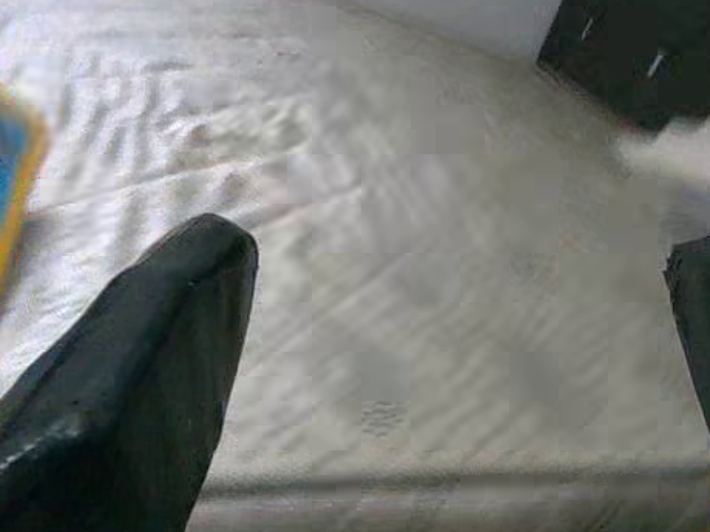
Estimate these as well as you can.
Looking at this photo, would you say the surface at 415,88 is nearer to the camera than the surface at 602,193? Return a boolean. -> False
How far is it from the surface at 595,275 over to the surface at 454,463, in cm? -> 35.7 cm
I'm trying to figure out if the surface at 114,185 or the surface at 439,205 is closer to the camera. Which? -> The surface at 114,185
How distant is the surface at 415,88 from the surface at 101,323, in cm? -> 104.2 cm
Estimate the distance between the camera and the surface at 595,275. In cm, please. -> 64.9 cm
